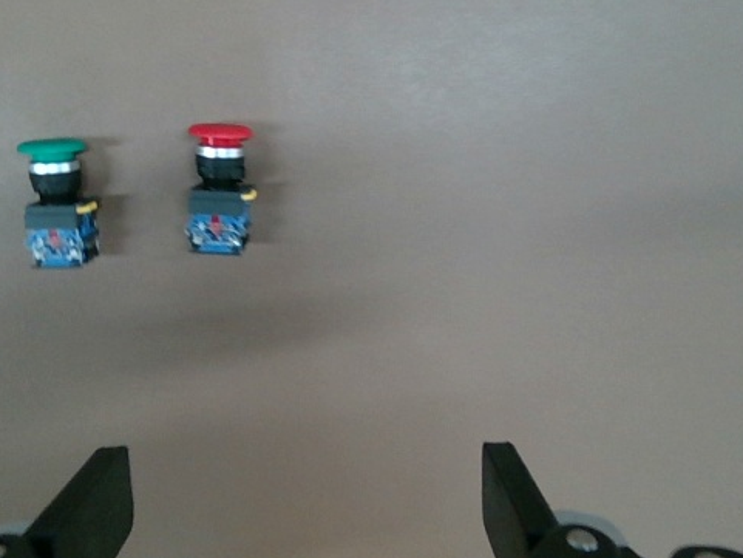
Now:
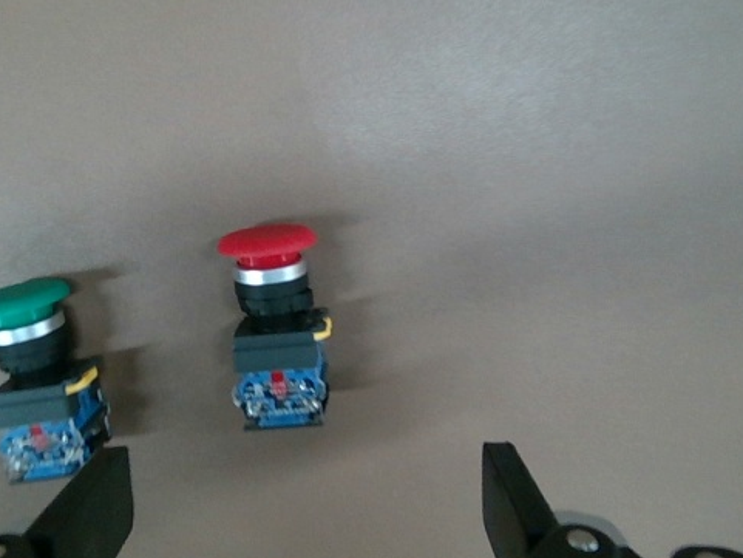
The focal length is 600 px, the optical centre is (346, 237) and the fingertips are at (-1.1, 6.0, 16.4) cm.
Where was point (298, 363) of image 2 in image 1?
[229, 212]
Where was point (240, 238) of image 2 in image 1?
[203, 127]
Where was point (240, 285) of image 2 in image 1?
[199, 156]
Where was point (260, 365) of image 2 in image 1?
[205, 210]
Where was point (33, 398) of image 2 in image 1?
[54, 212]
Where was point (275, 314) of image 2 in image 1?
[219, 178]
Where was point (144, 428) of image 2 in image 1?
[122, 250]
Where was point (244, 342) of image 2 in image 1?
[197, 194]
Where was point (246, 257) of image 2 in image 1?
[205, 137]
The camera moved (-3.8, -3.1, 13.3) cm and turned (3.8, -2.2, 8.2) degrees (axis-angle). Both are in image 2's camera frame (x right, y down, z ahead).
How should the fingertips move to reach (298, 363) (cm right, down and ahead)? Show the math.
Same point in image 1: (229, 212)
Lens distortion: small
With the camera's turn undone = (229, 212) rotated by (-3.8, 2.2, -8.2) degrees = (253, 267)
Shift in y = 267 − 363 = -96 px
Pixels from centre = 267 − 237 = 30 px
Depth = (focal length × move down − pixels from centre × move ahead) ÷ shift = (600 × (-3.1) − 30 × 13.3) ÷ (-96) = (-1860 − 399) ÷ (-96) = -2259 ÷ (-96) = 23.5 cm
Right of the camera = (x − centre x) × depth ÷ focal length = (298 − 346) × 23.5 ÷ 600 = -1.9 cm
Down from the camera = (y − centre y) × depth ÷ focal length = (363 − 237) × 23.5 ÷ 600 = 4.9 cm
Offset = (right, down, depth) − fingertips = (-1.9, 4.9, 23.5) − (-1.1, 6.0, 16.4) = (-0.8, -1.1, 7.1) cm
Between the fingers? no
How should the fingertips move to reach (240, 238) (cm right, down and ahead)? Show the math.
Same point in image 1: (203, 127)
Lens distortion: small
With the camera's turn undone = (203, 127) rotated by (-3.8, 2.2, -8.2) degrees = (217, 188)
Shift in y = 188 − 238 = -50 px
Pixels from centre = 188 − 237 = -49 px
Depth = (focal length × move down − pixels from centre × move ahead) ÷ shift = (600 × (-3.1) − (-49) × 13.3) ÷ (-50) = (-1860 − (-651.7)) ÷ (-50) = -1208.3 ÷ (-50) = 24.2 cm
Right of the camera = (x − centre x) × depth ÷ focal length = (240 − 346) × 24.2 ÷ 600 = -4.3 cm
Down from the camera = (y − centre y) × depth ÷ focal length = (238 − 237) × 24.2 ÷ 600 = 0.0 cm
Offset = (right, down, depth) − fingertips = (-4.3, 0.0, 24.2) − (-1.1, 6.0, 16.4) = (-3.2, -6.0, 7.8) cm
Between the fingers? no
